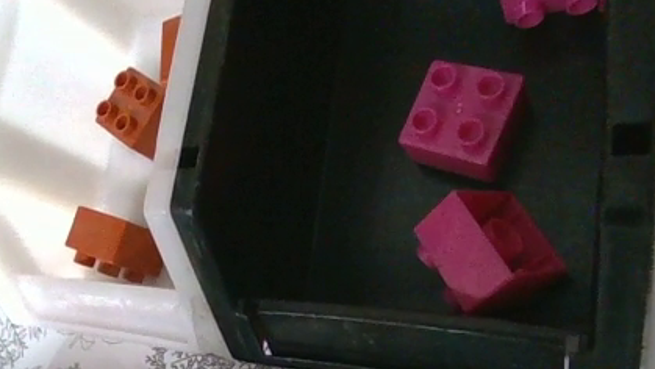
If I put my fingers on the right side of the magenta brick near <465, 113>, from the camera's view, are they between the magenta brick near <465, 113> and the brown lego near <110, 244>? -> no
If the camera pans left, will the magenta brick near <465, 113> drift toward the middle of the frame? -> no
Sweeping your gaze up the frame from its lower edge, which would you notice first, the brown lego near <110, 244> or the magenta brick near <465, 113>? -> the brown lego
